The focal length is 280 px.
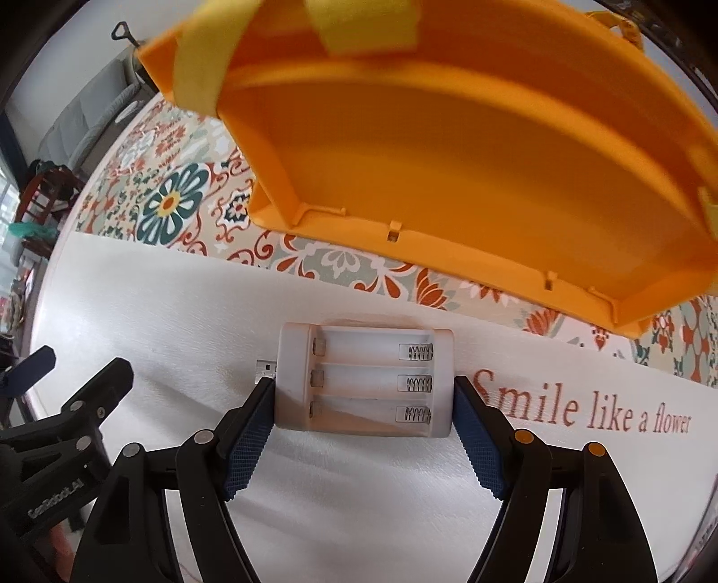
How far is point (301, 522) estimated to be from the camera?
126 mm

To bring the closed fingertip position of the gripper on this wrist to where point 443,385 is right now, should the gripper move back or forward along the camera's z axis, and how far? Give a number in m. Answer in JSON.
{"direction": "back", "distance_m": 0.023}

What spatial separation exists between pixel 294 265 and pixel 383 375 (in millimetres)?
93

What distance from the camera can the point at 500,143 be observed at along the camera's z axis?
71mm

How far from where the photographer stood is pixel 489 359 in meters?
0.14

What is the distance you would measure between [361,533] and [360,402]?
0.09 m

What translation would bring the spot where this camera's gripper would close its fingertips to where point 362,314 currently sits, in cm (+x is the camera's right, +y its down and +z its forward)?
(-0.1, -3.4, 2.6)

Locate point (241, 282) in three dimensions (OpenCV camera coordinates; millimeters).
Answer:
(-80, -17, 168)

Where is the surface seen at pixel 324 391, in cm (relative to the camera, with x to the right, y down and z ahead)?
(-1.6, 3.5, 11.2)

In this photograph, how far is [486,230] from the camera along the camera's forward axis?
12.3cm

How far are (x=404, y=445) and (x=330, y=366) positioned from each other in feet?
0.21

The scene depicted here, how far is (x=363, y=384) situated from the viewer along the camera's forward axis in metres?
0.11

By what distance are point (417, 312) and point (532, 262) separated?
72 mm

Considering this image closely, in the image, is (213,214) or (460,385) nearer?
(460,385)

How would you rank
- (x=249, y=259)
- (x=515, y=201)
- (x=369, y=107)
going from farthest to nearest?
(x=249, y=259), (x=515, y=201), (x=369, y=107)

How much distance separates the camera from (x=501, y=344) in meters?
0.14

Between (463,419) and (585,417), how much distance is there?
11.2 centimetres

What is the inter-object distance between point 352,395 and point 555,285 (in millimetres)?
128

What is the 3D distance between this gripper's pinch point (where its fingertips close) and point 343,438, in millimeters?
37

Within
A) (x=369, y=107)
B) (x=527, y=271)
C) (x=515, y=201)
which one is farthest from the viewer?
(x=527, y=271)

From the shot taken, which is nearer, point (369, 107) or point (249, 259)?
point (369, 107)

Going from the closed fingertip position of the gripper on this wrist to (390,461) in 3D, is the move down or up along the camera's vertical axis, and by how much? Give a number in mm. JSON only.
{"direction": "down", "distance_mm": 46}

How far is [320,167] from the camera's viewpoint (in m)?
0.12

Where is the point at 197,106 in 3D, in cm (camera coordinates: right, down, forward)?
(-5.9, -7.2, 6.4)

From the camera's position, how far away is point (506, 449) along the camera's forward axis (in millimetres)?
67

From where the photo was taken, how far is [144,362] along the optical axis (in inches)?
6.33

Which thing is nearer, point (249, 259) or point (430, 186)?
point (430, 186)
